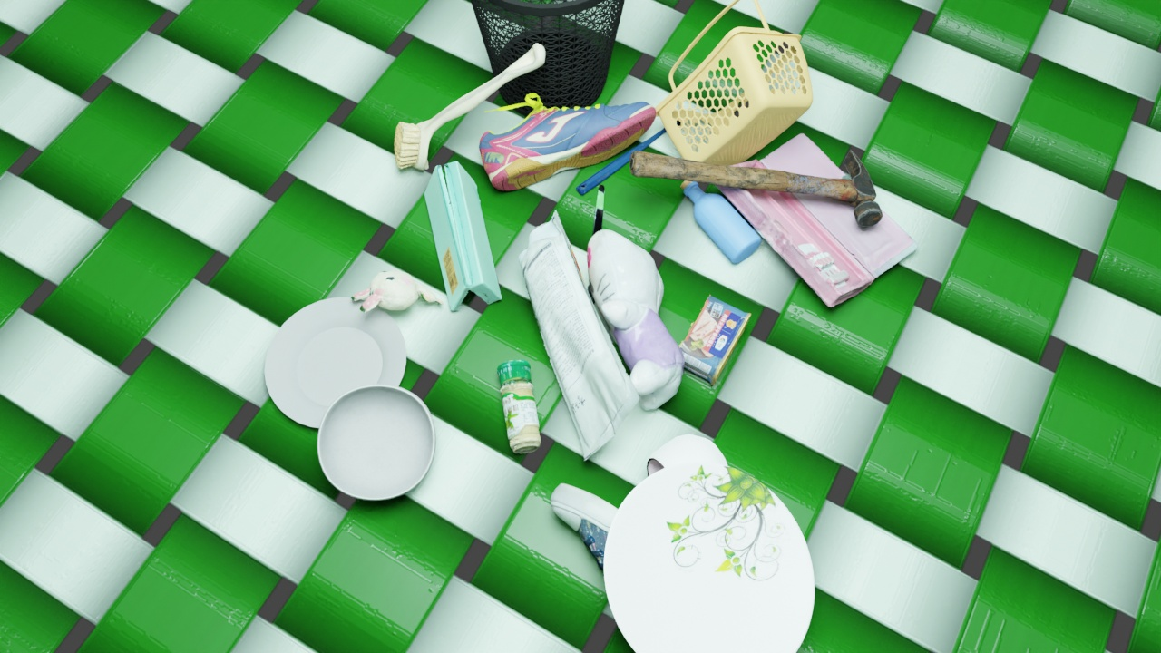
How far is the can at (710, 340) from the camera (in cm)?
103.1
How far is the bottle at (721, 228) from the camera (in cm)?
110.3
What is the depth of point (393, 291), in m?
1.021
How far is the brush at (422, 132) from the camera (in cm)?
107.2
